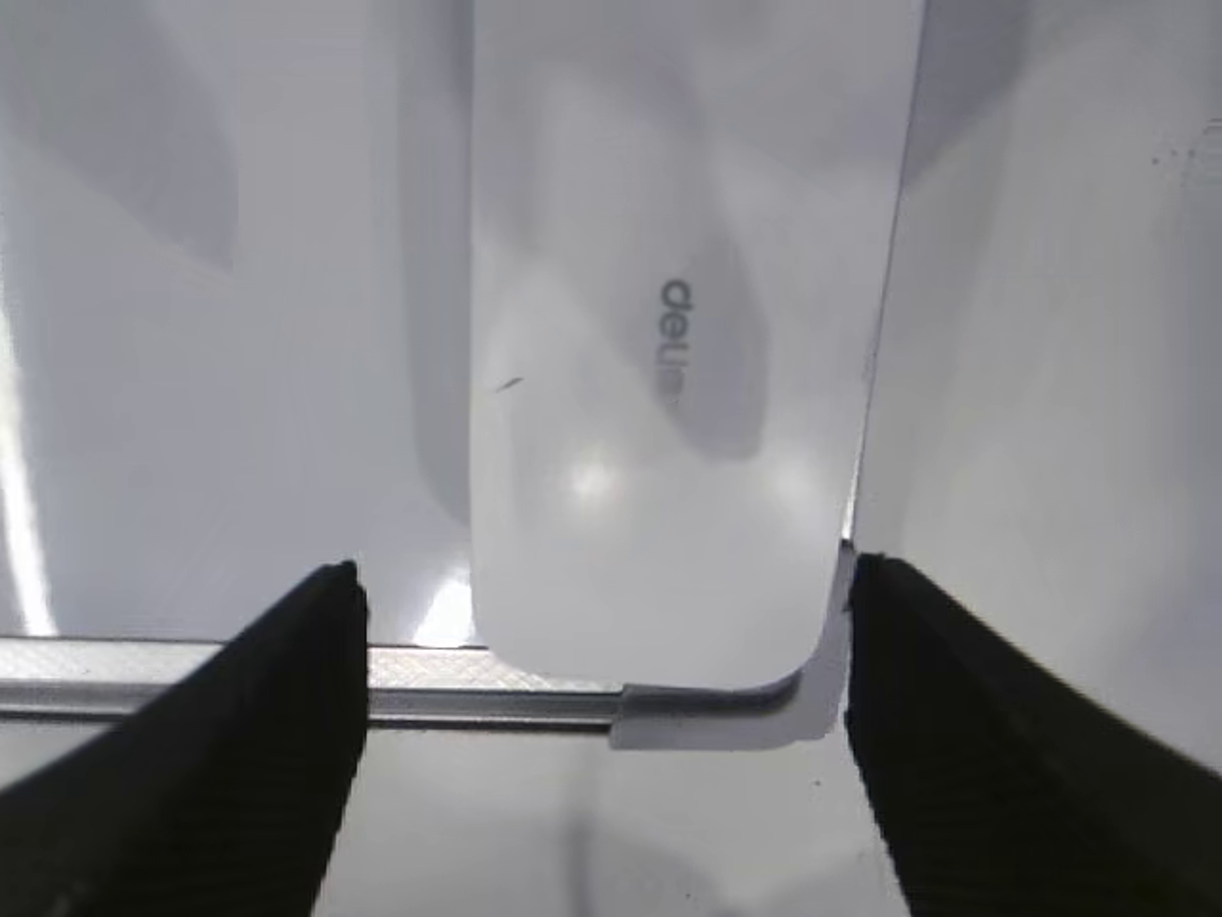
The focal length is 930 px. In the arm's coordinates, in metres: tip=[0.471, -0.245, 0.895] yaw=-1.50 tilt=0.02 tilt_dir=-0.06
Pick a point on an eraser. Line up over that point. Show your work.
Eraser: at (676, 344)
Where the gripper would land: (601, 480)
Error right in the picture: about 0.012 m
Error up in the picture: about 0.024 m
Picture right, in the arm's axes = (cos(yaw), sin(yaw)) = (cos(-1.50), sin(-1.50)) = (0.071, -0.997)
Picture up, in the arm's axes = (-sin(yaw), cos(yaw)) = (0.997, 0.071)
Move = error right * picture right + error up * picture up = 0.012 * (0.071, -0.997) + 0.024 * (0.997, 0.071) = (0.025, -0.010) m
Goal = tip + move = (0.471, -0.245) + (0.025, -0.010) = (0.496, -0.255) m
Distance to move = sqrt(0.025^2 + (-0.010)^2) = 0.027 m
Lined up before moving (within 0.02 m)? 0.027 >= 0.02, so no
